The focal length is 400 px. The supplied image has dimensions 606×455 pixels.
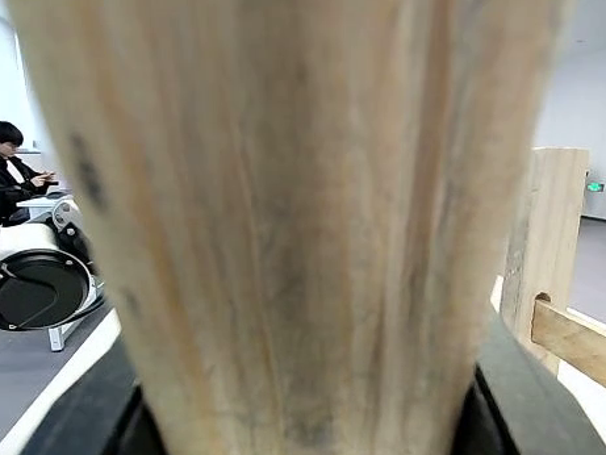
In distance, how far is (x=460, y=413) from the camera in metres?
0.061

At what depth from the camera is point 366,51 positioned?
0.157ft

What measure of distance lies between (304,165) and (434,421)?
0.044 meters

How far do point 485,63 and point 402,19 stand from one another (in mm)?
11

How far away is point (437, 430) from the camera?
0.061m

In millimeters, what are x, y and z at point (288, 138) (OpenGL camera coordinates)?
(-2, 11, -50)

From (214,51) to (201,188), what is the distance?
0.052 ft

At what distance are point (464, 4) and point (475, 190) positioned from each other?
2.2cm

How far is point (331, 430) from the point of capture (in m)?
0.060

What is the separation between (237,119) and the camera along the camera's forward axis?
1.96 inches

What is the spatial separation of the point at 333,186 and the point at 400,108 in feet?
0.040

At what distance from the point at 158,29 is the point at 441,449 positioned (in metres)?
0.072

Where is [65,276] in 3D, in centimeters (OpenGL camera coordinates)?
(-19.6, -4.1, -32.9)

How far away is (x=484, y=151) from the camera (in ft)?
0.172

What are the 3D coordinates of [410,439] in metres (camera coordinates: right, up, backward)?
(0.017, -0.034, -0.061)

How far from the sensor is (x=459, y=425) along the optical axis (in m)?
0.062

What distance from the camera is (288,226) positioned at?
53 mm

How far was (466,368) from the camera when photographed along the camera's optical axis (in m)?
0.059
